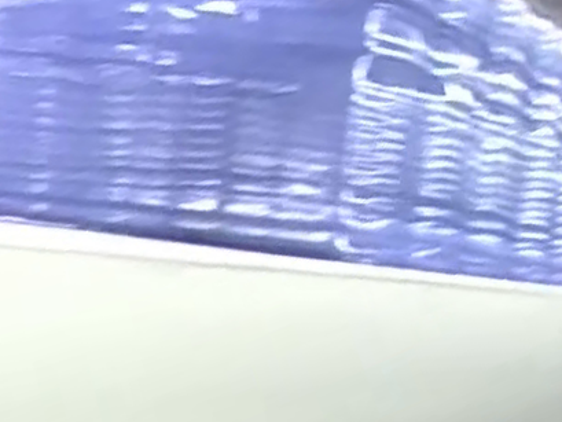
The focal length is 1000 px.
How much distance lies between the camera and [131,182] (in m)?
0.350

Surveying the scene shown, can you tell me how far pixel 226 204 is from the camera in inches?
12.76

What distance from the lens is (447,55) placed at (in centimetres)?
33.0

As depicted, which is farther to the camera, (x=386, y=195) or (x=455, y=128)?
(x=455, y=128)

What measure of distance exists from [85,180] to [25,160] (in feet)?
0.109

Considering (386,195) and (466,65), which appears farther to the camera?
(466,65)

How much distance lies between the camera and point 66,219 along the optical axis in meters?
0.369

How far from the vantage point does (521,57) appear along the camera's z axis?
1.229 feet

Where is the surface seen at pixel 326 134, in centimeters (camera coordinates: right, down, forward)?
(1.4, -2.4, 30.7)

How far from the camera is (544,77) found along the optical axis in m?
0.395

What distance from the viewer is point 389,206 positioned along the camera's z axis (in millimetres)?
302

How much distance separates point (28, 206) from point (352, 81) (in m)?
0.146

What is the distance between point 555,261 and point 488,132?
0.091 m

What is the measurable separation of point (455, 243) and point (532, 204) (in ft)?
0.239

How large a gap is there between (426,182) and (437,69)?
0.036 m

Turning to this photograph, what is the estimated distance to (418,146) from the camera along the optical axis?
12.36 inches

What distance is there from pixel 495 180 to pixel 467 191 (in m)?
0.021

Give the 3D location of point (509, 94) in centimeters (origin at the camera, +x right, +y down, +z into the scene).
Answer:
(8.3, -4.2, 36.7)

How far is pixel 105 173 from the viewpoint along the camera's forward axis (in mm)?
358

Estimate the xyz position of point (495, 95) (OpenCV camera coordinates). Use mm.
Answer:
(76, -41, 359)
